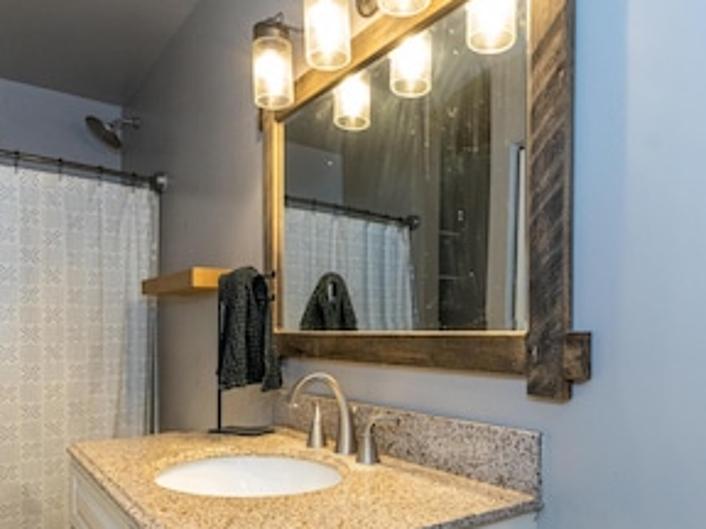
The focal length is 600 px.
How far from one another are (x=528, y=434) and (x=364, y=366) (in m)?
0.48

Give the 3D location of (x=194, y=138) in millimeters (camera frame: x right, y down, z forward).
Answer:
(-552, -424, 2205)

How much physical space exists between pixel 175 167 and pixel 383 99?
1299 mm

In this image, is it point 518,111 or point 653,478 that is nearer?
point 653,478

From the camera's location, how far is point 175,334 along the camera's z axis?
231 centimetres

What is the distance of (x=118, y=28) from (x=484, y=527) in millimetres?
2278

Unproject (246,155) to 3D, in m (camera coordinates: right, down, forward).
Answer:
(-0.31, -0.30, 1.83)

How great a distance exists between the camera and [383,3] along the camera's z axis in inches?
43.4

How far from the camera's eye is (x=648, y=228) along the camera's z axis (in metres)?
0.79

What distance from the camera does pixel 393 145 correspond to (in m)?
1.28

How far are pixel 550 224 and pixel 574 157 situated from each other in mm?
102

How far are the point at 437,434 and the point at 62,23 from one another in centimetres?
216

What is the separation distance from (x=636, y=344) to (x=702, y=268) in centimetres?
13

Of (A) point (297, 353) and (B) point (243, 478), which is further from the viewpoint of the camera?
(A) point (297, 353)

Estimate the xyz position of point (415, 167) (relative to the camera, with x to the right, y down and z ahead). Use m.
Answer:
(0.13, -0.18, 1.22)

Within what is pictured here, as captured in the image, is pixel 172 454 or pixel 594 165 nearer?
pixel 594 165

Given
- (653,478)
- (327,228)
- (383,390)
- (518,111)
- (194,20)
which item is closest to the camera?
(653,478)

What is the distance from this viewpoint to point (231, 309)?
5.16 ft

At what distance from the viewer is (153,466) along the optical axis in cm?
113

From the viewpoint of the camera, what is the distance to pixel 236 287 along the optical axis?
157cm

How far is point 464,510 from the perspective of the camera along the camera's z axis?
82 centimetres

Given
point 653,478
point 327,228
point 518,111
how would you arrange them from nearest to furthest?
1. point 653,478
2. point 518,111
3. point 327,228

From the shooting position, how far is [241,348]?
153cm
